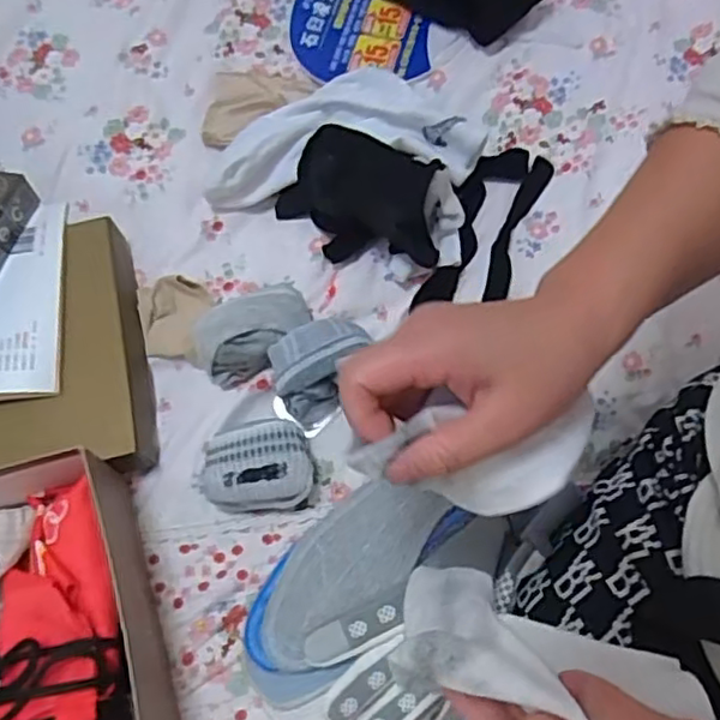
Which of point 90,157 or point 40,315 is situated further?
point 90,157

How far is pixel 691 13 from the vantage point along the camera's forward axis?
2.264 feet

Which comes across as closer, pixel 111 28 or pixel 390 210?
pixel 390 210

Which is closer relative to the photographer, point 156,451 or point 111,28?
point 156,451

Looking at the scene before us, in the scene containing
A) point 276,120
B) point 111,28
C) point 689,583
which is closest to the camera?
point 689,583

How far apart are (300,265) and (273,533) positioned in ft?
0.730

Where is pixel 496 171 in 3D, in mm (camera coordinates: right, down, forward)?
(117, -163, 629)

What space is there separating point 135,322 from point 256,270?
0.109m

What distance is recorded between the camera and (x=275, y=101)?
2.152ft

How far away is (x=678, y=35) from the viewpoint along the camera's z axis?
680mm

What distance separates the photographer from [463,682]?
29.9cm

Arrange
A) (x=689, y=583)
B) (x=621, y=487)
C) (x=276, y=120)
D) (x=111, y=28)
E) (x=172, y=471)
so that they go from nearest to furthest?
(x=689, y=583), (x=621, y=487), (x=172, y=471), (x=276, y=120), (x=111, y=28)

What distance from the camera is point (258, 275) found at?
61.8 cm

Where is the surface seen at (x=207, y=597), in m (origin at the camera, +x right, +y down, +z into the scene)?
(-0.110, 0.170, 0.524)

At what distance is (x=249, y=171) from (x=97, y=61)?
0.211 metres

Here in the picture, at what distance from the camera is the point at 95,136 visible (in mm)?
652

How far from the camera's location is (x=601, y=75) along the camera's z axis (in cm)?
66.5

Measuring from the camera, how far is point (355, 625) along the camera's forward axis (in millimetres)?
486

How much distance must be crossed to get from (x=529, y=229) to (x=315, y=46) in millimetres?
273

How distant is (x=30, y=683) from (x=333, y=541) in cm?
20.6

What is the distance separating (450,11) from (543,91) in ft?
0.410

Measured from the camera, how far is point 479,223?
2.068 feet

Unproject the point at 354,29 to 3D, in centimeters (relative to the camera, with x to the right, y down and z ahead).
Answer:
(-0.5, -31.5, 69.6)
